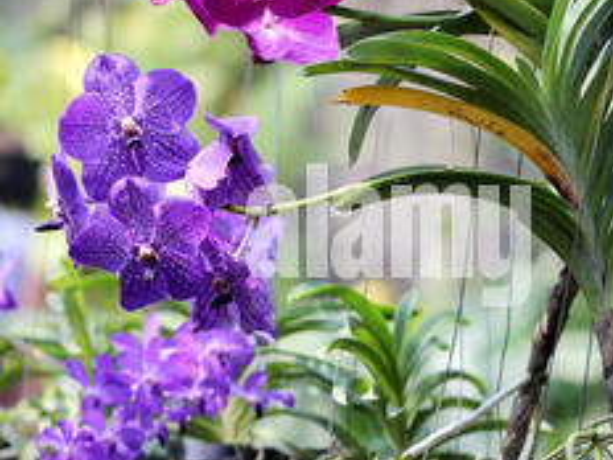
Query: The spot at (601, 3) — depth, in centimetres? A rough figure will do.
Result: 126cm.
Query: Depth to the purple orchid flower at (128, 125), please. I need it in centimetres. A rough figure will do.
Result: 122cm.
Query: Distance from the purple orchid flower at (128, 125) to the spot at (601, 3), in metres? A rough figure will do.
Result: 0.30m.
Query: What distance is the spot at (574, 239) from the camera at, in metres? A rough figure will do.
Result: 1.25m.
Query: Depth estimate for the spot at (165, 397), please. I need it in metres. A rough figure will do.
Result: 1.56m.
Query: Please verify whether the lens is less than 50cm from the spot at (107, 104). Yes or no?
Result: No.
